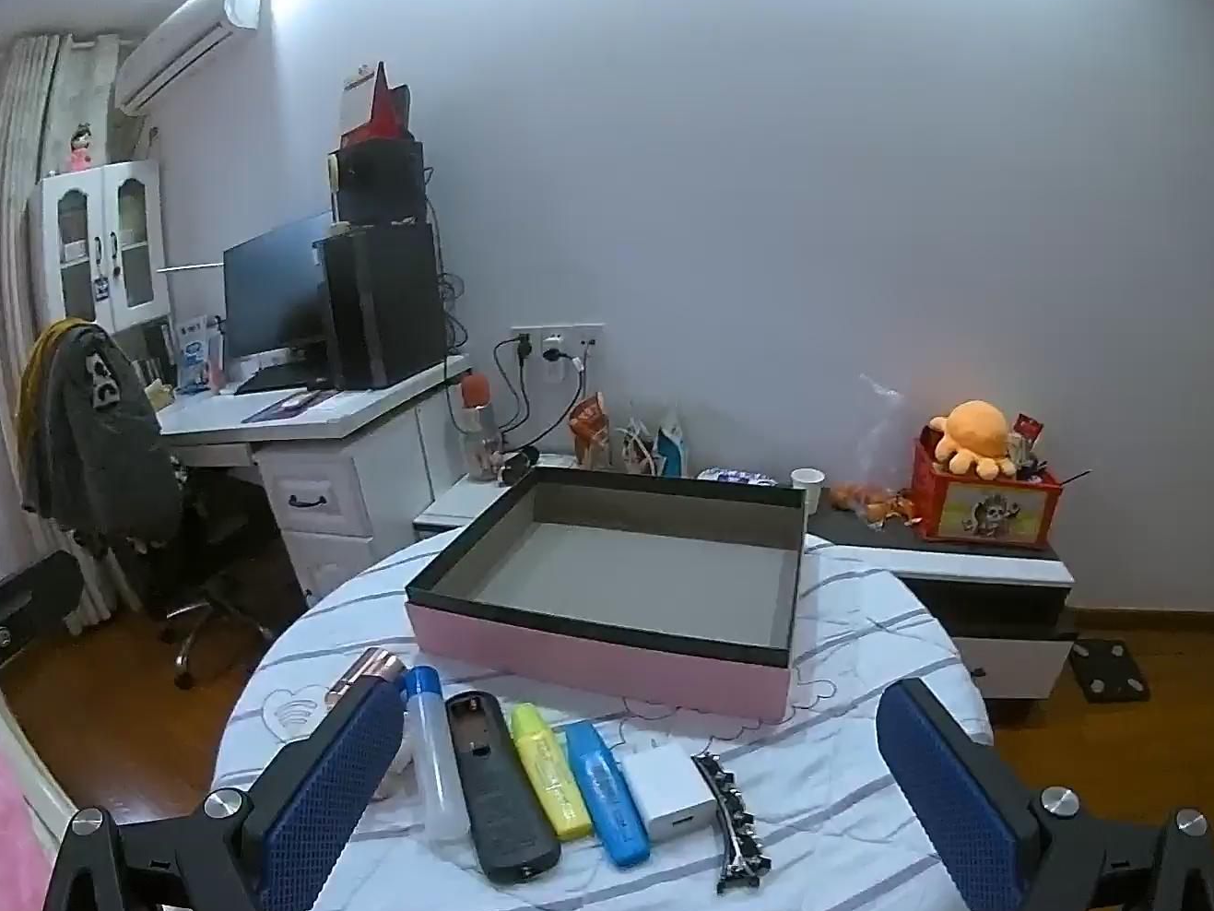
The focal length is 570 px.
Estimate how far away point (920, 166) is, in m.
0.95
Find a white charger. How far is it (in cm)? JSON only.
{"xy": [674, 799], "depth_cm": 27.5}
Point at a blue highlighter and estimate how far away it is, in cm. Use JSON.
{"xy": [597, 774], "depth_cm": 30.1}
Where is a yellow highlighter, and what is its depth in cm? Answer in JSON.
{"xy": [541, 753], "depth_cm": 31.7}
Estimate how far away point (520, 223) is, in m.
1.23
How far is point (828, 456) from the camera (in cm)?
129.8
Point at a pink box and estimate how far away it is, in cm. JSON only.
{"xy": [602, 583], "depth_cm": 49.2}
